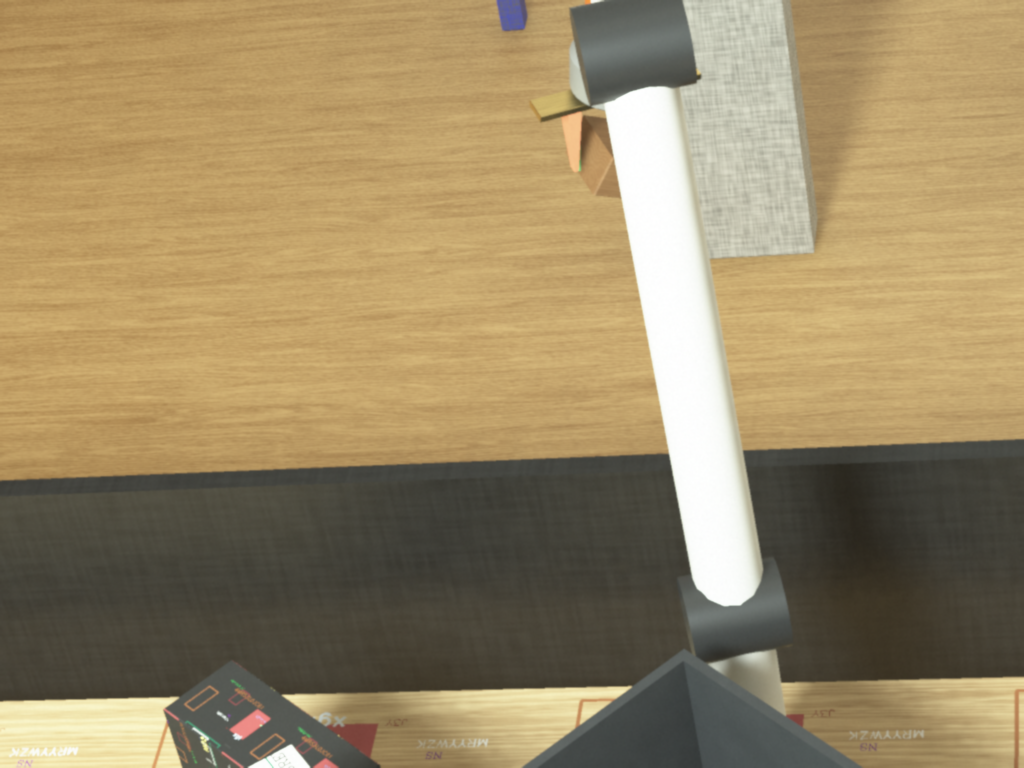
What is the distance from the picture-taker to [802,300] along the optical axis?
3634 millimetres

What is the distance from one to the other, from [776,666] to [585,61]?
1.595 ft

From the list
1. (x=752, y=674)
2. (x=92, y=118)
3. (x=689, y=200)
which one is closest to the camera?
(x=689, y=200)

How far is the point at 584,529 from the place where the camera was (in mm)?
2281

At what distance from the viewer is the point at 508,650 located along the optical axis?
237.4cm

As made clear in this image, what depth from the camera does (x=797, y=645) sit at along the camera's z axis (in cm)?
232.7

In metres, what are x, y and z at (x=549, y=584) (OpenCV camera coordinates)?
(0.029, 0.156, 2.322)

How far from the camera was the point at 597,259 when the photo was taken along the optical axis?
12.379ft

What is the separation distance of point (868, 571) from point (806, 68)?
6.125 ft

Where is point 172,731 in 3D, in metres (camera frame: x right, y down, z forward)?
(-0.233, 0.239, 2.048)

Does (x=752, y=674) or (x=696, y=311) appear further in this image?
(x=752, y=674)

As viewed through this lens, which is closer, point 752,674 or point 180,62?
point 752,674

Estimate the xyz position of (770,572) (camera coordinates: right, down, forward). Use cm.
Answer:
(17.5, 12.8, 201.6)

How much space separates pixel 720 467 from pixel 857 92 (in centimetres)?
209.1

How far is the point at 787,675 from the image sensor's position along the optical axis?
7.708 ft

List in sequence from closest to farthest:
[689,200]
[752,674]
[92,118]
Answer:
[689,200] → [752,674] → [92,118]

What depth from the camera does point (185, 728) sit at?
2.02 metres

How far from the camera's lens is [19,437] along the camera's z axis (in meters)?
3.68

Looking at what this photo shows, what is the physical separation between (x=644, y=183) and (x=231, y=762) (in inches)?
19.01

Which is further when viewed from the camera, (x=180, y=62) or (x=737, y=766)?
(x=180, y=62)

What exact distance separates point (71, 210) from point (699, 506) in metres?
2.24

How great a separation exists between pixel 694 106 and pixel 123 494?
1.43 metres

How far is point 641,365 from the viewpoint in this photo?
358.6cm
